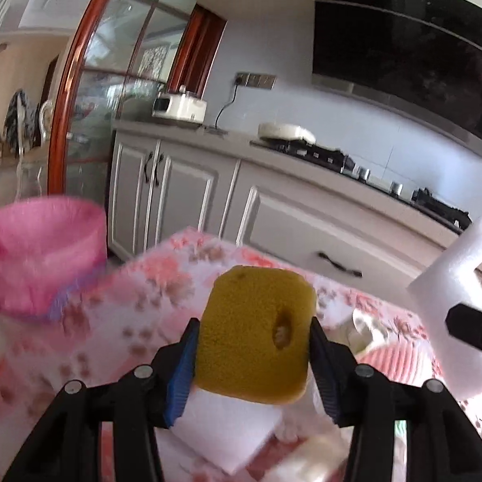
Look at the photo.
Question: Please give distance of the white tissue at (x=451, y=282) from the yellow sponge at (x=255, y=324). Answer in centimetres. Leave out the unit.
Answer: 10.9

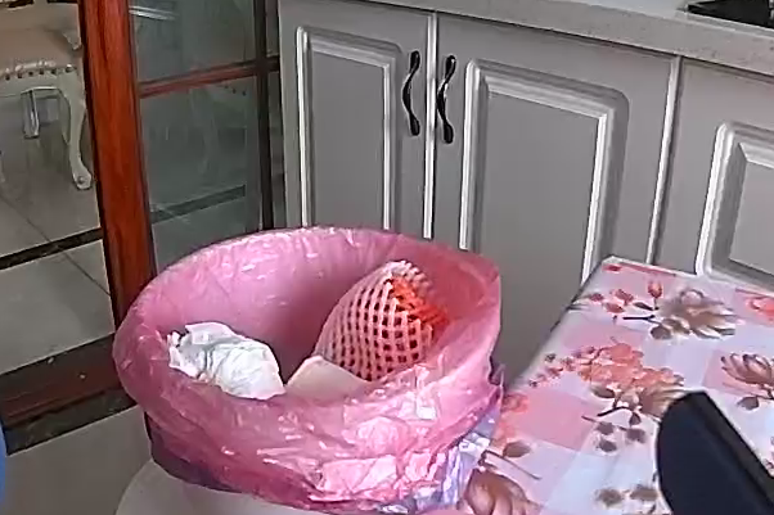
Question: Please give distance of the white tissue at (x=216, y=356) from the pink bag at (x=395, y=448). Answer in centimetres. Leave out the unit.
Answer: 12.5

